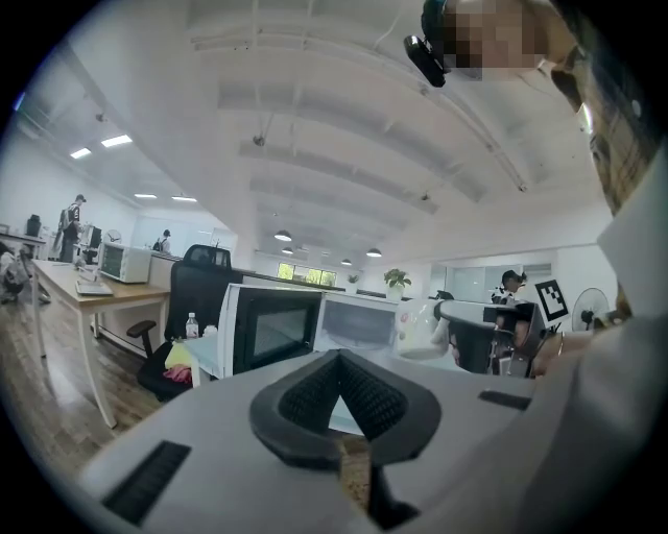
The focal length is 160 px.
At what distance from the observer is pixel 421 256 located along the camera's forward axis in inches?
177.90

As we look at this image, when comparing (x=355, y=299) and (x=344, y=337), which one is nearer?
(x=355, y=299)

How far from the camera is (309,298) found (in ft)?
1.687

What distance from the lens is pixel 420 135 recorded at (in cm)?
195.5

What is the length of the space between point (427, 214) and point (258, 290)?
5.156 metres

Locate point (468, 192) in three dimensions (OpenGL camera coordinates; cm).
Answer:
(302.8, 175.0, -277.7)

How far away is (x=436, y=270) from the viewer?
4.425 meters

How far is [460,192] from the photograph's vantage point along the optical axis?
9.541ft

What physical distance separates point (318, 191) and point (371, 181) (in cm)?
150.5

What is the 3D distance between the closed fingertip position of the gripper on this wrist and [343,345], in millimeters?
554

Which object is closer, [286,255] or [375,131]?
[375,131]

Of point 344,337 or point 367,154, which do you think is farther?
point 367,154

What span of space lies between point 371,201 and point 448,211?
2232 millimetres

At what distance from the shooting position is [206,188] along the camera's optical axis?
2.607 meters

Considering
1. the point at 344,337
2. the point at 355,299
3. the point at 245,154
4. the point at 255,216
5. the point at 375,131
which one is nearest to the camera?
the point at 355,299

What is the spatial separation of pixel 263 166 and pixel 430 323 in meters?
4.516

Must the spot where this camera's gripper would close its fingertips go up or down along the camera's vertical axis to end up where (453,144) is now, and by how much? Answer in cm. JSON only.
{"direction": "up", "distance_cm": 214.5}

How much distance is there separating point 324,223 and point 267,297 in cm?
552.1

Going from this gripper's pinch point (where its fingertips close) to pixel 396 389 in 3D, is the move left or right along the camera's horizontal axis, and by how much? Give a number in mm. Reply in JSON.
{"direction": "right", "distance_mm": 18}

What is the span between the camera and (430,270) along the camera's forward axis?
437.9 cm

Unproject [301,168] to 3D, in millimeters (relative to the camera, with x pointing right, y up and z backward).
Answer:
(-845, 2416, -3374)

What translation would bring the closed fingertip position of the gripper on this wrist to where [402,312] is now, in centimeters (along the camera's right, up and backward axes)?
(11.2, -2.7, -15.8)

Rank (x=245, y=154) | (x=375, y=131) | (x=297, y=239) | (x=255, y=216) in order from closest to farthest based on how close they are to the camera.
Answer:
(x=375, y=131) < (x=245, y=154) < (x=255, y=216) < (x=297, y=239)

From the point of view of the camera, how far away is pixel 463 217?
3.323 meters

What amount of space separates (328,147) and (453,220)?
364.3 centimetres

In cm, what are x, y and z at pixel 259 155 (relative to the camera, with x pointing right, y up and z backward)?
(-179.7, 264.0, -300.6)

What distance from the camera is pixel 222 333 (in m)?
0.266
